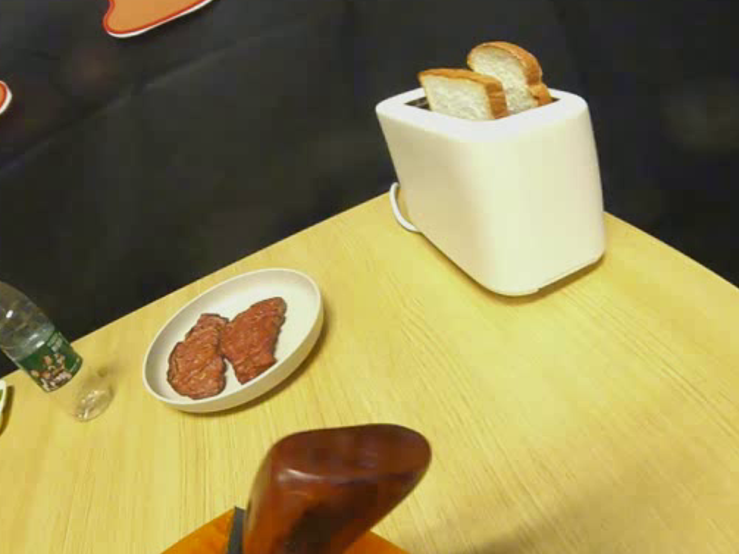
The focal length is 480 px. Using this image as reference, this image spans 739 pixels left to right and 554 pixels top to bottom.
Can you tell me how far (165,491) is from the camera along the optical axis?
0.978 ft

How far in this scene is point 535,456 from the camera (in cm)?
24.2

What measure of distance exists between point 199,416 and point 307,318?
0.140m

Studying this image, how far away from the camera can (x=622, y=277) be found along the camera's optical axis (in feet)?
1.119

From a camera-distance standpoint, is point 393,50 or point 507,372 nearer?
point 507,372

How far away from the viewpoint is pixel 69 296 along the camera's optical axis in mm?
599

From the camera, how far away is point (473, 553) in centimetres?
20.1

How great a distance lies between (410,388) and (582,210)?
19.1 centimetres

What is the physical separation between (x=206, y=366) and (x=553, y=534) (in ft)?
1.088

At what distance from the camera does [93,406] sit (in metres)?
0.411

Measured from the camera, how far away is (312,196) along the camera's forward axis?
644mm

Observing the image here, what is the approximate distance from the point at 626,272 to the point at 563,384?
13.2 cm

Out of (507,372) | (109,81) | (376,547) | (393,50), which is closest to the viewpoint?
(376,547)

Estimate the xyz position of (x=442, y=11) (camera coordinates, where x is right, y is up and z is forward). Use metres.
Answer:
(0.125, 0.418, 0.563)

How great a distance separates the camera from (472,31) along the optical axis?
588 millimetres

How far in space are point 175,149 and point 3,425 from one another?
485 millimetres

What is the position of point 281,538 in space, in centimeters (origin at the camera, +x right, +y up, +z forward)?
(-1.4, -5.7, 7.7)

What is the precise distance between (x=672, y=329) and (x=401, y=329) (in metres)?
0.214

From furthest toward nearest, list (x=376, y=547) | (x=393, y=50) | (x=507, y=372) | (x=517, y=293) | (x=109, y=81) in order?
(x=393, y=50), (x=109, y=81), (x=517, y=293), (x=507, y=372), (x=376, y=547)

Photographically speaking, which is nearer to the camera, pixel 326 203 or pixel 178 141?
pixel 178 141

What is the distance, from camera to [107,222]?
0.568m

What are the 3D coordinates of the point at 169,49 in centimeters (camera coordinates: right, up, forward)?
(-22.9, 32.9, 48.7)

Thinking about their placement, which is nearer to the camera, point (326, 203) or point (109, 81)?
point (109, 81)
